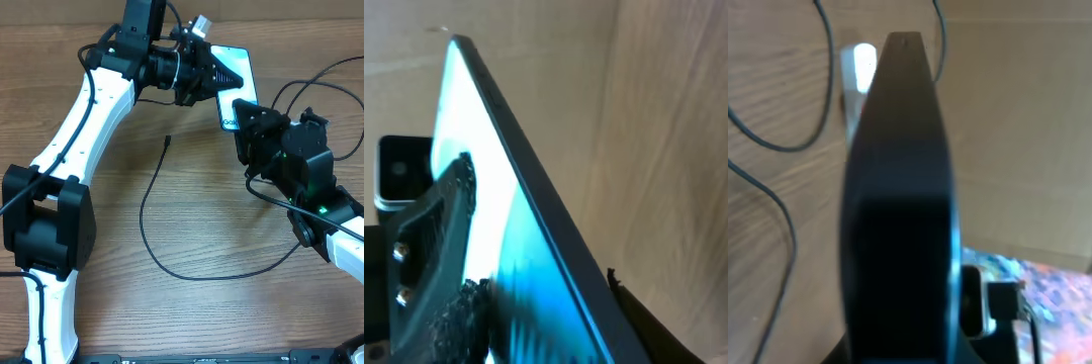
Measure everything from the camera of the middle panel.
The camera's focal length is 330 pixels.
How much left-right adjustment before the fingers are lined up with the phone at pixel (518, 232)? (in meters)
My estimate is 0.009 metres to the left.
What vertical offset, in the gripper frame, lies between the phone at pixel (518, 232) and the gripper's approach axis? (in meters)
Nudge it 0.025 metres up.
